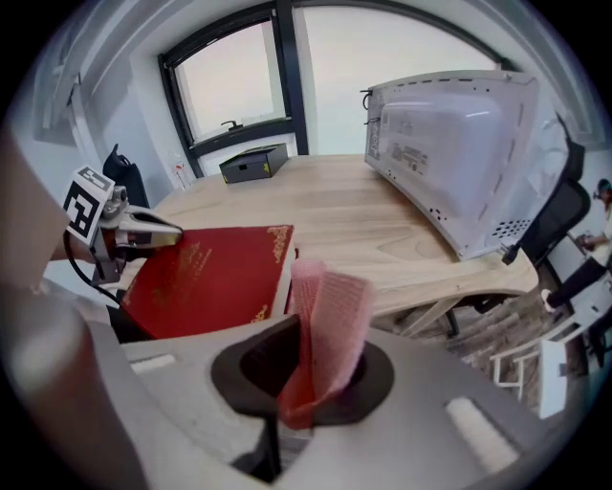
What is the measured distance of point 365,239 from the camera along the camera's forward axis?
0.736ft

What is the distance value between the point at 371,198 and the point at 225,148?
1166 millimetres

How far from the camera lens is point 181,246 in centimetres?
19.6

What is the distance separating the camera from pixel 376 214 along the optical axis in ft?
0.872

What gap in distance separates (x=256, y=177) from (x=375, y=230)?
44.2 cm

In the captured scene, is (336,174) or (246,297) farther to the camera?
(336,174)

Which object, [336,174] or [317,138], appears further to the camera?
[317,138]

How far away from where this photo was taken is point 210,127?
81.2 cm

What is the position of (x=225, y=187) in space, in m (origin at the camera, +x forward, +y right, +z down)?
(0.487, -0.311, -0.221)

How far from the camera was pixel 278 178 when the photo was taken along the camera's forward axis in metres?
0.460

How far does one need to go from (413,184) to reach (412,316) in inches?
35.05

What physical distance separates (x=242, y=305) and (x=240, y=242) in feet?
0.287

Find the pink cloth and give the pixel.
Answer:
[330, 316]

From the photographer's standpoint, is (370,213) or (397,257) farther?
(370,213)

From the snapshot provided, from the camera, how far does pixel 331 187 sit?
36.6 cm

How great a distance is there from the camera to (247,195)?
39.7 centimetres

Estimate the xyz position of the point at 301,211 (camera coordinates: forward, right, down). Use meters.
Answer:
(0.301, -0.011, -0.072)

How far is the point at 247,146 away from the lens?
0.903 meters
